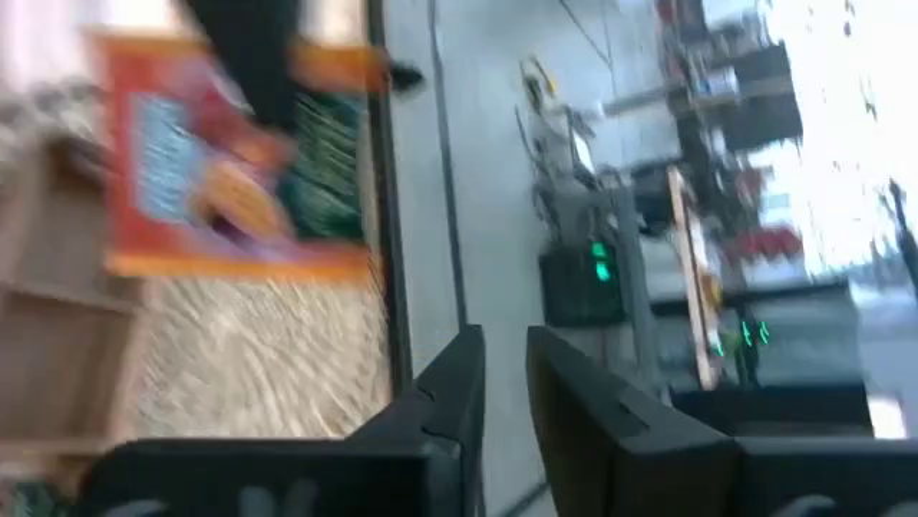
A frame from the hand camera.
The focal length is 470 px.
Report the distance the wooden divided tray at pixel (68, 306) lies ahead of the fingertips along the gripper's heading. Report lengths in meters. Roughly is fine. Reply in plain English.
The forward distance from the fingertips along the tool axis to the wooden divided tray at pixel (68, 306) is 0.16 meters.
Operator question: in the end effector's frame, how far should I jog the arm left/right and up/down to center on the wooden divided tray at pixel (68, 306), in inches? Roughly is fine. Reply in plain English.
The in-plane displacement from the gripper axis to the wooden divided tray at pixel (68, 306) amounts to 10 inches left and 3 inches down.
